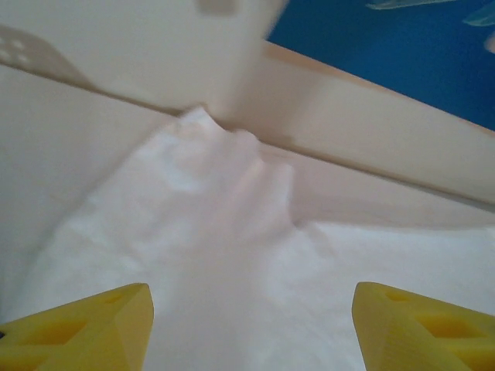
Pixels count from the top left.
Forward gap along the approach axis between gripper tips and the white cloth located at <253, 290>? (in centimeters)
15.5 cm

